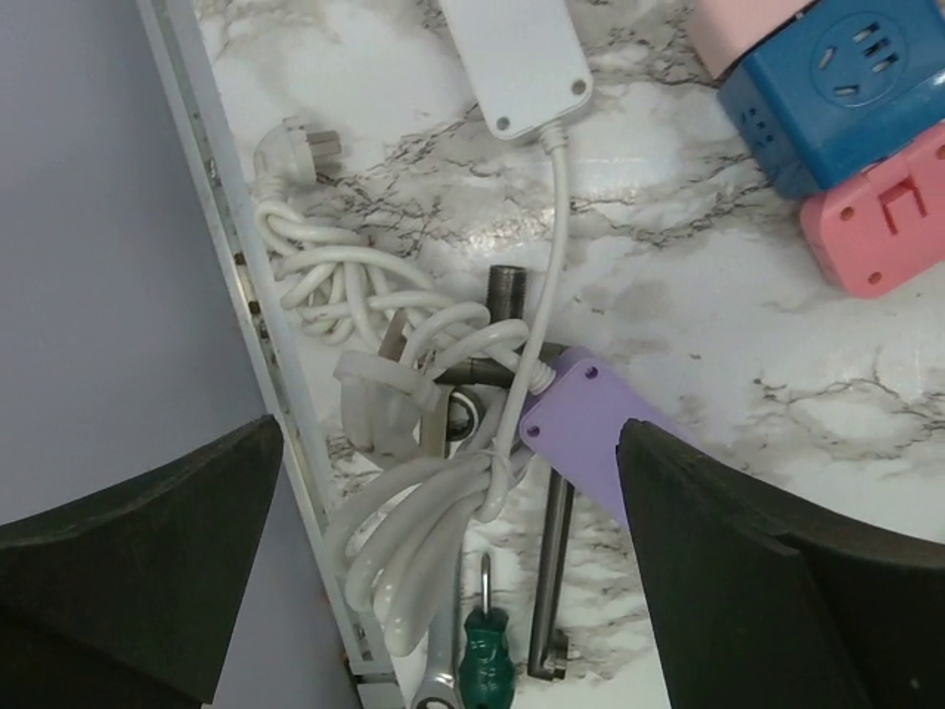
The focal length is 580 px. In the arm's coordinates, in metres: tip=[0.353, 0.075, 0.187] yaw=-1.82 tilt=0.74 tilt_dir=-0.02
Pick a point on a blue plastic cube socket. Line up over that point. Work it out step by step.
Blue plastic cube socket: pixel (834, 95)
Spot straight below the gripper: (514, 366)
Offset right in the picture ≈ 0.118 m
Offset up in the picture ≈ 0.104 m
Picture right, in the arm's axes = (cos(yaw), sin(yaw)) = (cos(-1.82), sin(-1.82)) = (-0.247, -0.969)
Picture up, in the arm's axes = (-sin(yaw), cos(yaw)) = (0.969, -0.247)
Move = offset right × picture right + offset up × picture up = 0.118 × (-0.247, -0.969) + 0.104 × (0.969, -0.247) = (0.072, -0.140) m
Goal = tip + move = (0.353, 0.075) + (0.072, -0.140) = (0.425, -0.065) m
Distance to move = √(0.072² + (-0.140)²) = 0.157 m
Lined up before the move (within 0.02 m)? 0.157 ≥ 0.02, so no
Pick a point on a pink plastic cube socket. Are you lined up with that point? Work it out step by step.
Pink plastic cube socket: pixel (874, 229)
Spot straight below the gripper: (514, 366)
Offset right in the picture ≈ 0.148 m
Offset up in the picture ≈ 0.057 m
Picture right, in the arm's axes = (cos(yaw), sin(yaw)) = (cos(-1.82), sin(-1.82)) = (-0.247, -0.969)
Picture up, in the arm's axes = (-sin(yaw), cos(yaw)) = (0.969, -0.247)
Move = offset right × picture right + offset up × picture up = 0.148 × (-0.247, -0.969) + 0.057 × (0.969, -0.247) = (0.019, -0.157) m
Goal = tip + move = (0.353, 0.075) + (0.019, -0.157) = (0.372, -0.082) m
Distance to move = √(0.019² + (-0.157)²) = 0.158 m
Lined up (within 0.02 m)? 0.158 ≥ 0.02, so no
